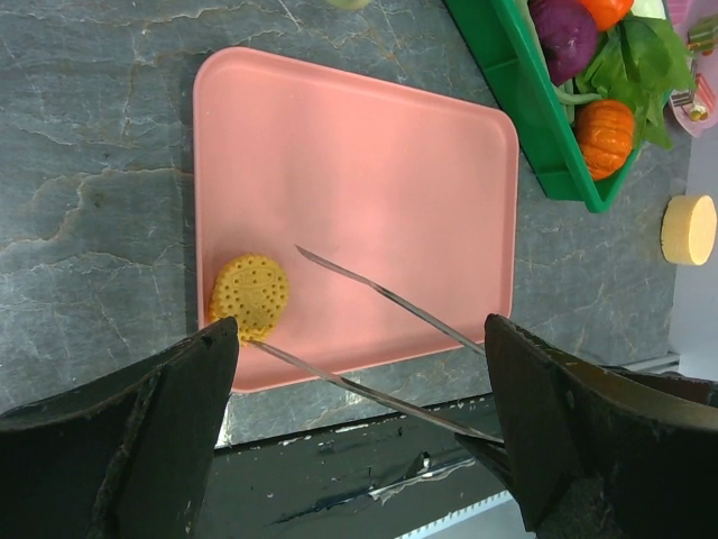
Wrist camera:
Were the round orange biscuit moved across to the gripper's other side, would it appear left of the gripper in the image?

no

In the picture, is moving to the round orange biscuit from the centre a move away from or towards the right edge?

away from

